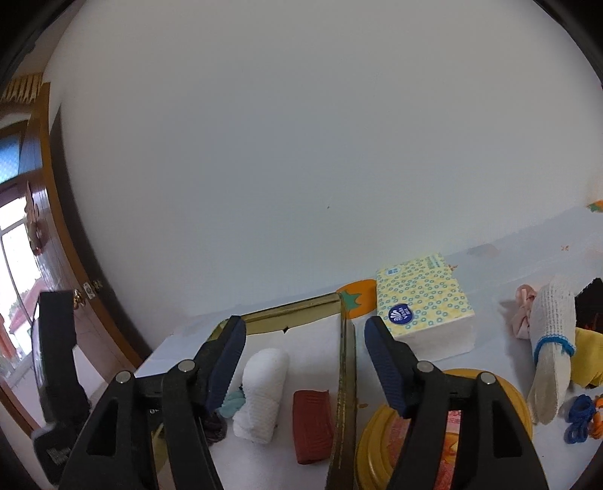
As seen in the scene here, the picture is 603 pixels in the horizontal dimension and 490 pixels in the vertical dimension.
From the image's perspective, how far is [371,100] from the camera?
0.861 ft

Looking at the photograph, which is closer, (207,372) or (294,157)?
(207,372)

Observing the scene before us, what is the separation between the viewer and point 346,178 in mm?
325

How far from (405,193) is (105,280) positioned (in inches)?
37.87

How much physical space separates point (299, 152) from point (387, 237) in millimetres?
188

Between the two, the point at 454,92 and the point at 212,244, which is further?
the point at 212,244

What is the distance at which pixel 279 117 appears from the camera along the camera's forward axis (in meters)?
0.301

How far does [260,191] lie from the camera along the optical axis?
0.363 meters

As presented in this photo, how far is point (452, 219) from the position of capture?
1.012 ft

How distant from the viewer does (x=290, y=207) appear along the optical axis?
36.4 cm

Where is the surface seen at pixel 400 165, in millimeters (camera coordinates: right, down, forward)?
(139, -137, 296)

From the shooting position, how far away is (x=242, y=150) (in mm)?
337

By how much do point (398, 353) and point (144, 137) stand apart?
0.549m

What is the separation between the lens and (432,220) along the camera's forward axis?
12.54 inches

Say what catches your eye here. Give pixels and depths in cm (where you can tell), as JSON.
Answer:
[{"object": "teal plush charm", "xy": [232, 403], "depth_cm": 19.7}, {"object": "blue band", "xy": [552, 339]}, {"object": "yellow-patterned tissue pack", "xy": [424, 309], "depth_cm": 18.3}, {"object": "pink lid", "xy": [449, 426]}, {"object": "gold-rimmed tray", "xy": [290, 307], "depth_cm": 30.7}, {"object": "yellow cloth", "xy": [588, 354]}]

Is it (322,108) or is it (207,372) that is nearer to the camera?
(207,372)

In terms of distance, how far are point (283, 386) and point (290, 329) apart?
10.1cm

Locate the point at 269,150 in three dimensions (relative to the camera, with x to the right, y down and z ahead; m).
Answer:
(-0.053, -0.170, 0.329)
